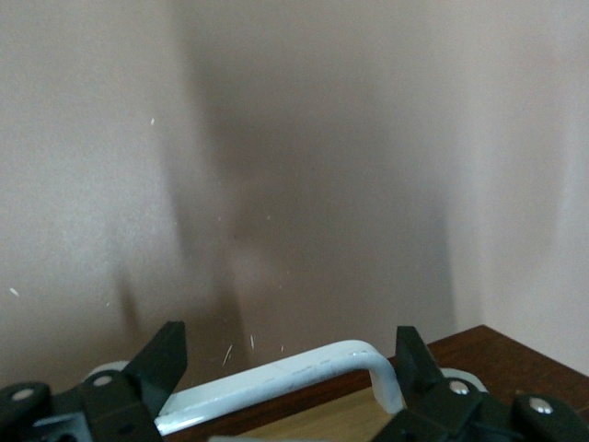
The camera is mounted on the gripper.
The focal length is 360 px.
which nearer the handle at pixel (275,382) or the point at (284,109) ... handle at pixel (275,382)
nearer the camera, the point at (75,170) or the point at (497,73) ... point at (75,170)
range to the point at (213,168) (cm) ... 25.8
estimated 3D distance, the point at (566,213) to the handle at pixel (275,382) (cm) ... 35.2
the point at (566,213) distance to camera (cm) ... 34.5
